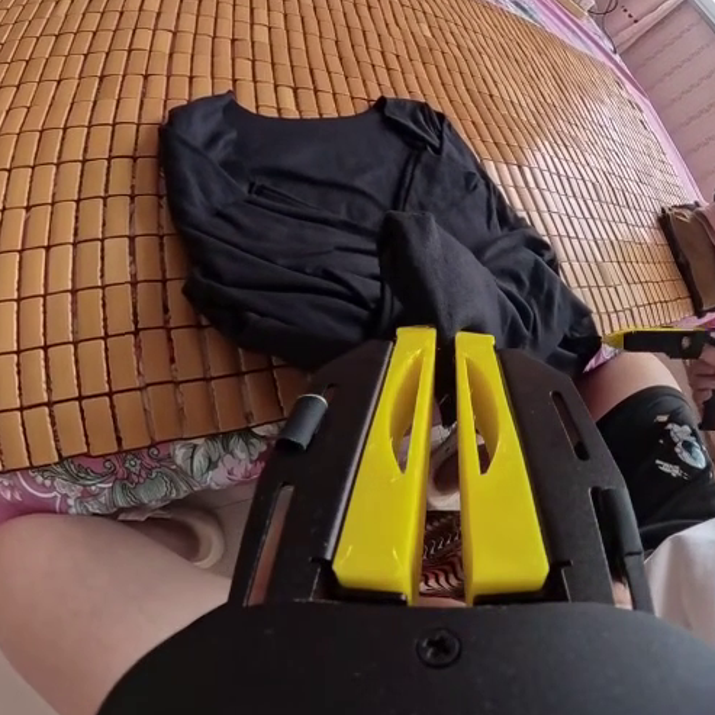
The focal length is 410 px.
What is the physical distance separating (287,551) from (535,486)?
0.157ft

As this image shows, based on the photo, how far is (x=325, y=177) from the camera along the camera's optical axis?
0.38 m

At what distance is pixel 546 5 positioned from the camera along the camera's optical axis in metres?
0.91

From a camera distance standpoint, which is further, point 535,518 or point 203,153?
point 203,153

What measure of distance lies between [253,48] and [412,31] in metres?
0.31

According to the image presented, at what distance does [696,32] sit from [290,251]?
219.3 cm

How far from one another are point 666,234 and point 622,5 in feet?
5.29

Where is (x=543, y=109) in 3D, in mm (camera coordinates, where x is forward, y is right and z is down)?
(634, 335, -478)

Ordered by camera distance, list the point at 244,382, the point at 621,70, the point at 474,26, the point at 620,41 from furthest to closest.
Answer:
the point at 620,41 → the point at 621,70 → the point at 474,26 → the point at 244,382

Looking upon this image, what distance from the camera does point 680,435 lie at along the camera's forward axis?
37.7 centimetres

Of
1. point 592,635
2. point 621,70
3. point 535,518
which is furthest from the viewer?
point 621,70

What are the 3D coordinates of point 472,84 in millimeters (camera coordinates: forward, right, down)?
(558, 168, -448)

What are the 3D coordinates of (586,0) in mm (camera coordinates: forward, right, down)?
(962, 756, -1317)

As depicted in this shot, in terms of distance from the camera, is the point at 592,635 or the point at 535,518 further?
the point at 535,518

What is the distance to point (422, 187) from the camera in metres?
0.41

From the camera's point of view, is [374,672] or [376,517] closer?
[374,672]

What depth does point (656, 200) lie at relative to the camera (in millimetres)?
719

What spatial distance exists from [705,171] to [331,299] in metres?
1.99

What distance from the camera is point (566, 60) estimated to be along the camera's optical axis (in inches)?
30.86

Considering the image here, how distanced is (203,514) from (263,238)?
20.83 inches

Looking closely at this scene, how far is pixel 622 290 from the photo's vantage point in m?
0.55

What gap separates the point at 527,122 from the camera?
0.59 meters

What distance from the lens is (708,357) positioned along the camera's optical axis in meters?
0.31
